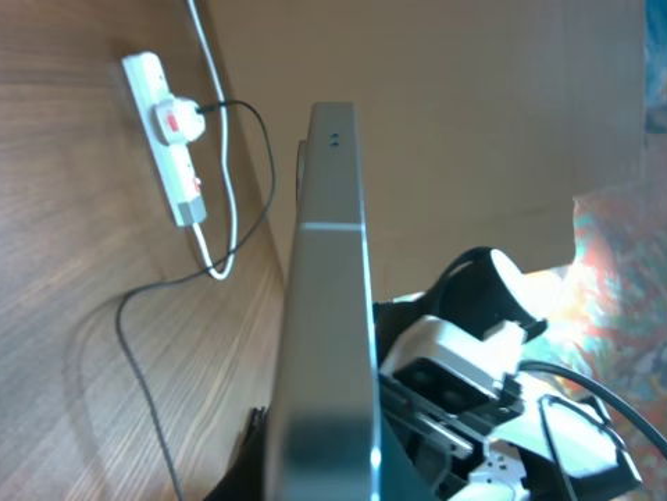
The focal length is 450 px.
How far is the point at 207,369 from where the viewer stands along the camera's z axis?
1.865 feet

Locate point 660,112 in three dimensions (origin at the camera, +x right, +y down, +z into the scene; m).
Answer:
(1.718, -0.726, 2.359)

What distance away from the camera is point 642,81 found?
0.869 metres

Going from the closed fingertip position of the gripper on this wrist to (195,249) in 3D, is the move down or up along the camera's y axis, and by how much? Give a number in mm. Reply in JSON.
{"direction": "up", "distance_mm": 35}

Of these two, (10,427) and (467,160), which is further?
(467,160)

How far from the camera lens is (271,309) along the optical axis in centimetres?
89.6

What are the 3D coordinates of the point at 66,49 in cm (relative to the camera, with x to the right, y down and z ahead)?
(-24.2, -18.2, 40.2)

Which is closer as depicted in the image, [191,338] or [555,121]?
[191,338]

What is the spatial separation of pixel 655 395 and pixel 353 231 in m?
3.660

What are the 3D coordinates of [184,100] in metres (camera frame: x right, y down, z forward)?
(-0.171, -0.171, 0.512)

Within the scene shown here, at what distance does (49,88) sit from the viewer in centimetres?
37.2

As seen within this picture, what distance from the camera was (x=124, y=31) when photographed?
20.19 inches

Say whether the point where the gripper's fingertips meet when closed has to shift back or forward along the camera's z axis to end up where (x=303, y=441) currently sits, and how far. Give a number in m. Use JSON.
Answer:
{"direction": "back", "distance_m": 0.035}

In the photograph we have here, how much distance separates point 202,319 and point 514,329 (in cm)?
43.3

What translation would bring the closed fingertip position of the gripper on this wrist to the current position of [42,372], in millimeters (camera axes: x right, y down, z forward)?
(-203, 52, 217)

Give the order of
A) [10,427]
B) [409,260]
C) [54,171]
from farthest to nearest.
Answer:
[409,260] → [54,171] → [10,427]

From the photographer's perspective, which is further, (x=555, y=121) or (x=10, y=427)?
(x=555, y=121)

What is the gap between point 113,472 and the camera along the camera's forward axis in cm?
36.3

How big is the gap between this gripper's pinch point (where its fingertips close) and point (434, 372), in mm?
137

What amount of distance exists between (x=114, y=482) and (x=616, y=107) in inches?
40.17

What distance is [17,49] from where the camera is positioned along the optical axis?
34.3 cm

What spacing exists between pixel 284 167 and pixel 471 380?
0.797 metres

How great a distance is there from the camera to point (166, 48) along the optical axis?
2.038 ft

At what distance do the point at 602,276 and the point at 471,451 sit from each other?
2865 mm

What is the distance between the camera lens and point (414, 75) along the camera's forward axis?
34.14 inches

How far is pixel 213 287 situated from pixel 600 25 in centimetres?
83.6

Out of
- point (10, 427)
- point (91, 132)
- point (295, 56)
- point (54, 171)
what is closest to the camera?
point (10, 427)
